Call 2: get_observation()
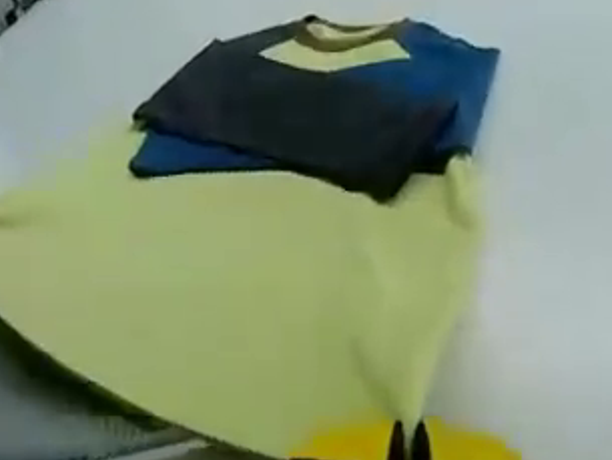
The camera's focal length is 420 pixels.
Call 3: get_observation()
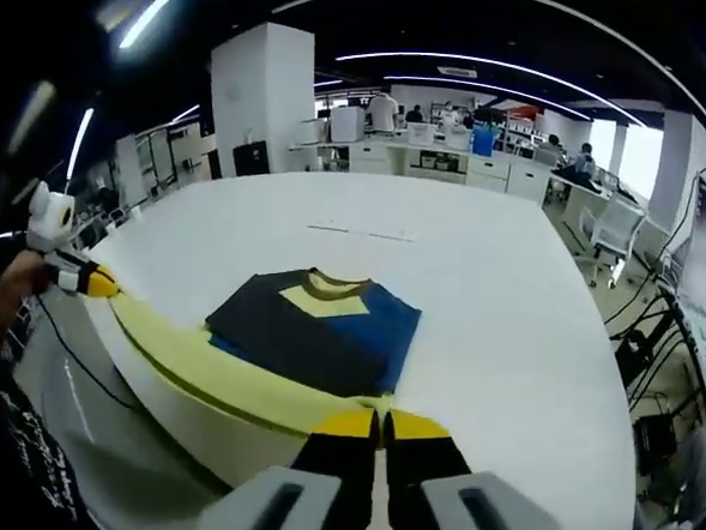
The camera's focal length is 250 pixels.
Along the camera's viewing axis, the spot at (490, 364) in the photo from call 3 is 11.4 inches out.
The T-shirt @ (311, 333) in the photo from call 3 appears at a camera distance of 13.9 inches.
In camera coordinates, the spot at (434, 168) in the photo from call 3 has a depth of 174.7 inches.
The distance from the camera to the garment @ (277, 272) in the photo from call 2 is 9.2 inches.
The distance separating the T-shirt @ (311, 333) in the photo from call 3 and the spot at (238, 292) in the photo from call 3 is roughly 7.4 inches.
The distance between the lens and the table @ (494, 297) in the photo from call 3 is 15.8 inches.
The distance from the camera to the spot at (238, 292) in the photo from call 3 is 17.4 inches.
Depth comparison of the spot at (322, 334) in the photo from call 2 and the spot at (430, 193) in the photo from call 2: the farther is the spot at (430, 193) in the photo from call 2.
